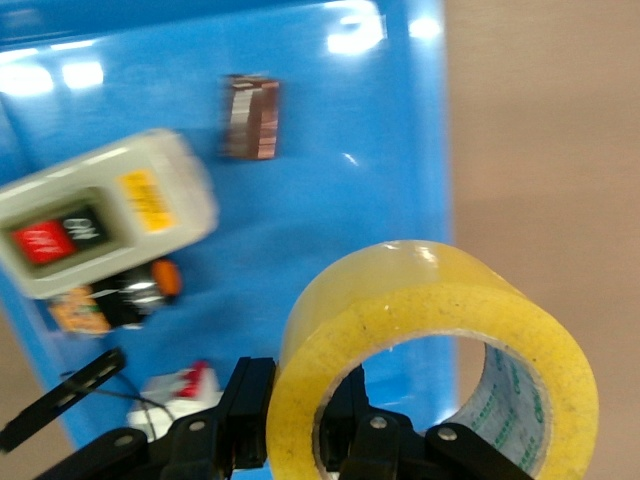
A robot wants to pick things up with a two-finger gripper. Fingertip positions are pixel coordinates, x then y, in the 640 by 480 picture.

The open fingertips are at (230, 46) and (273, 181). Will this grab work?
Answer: Yes

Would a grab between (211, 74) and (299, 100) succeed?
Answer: Yes

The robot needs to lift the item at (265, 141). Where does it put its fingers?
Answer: [[206, 111], [296, 121]]

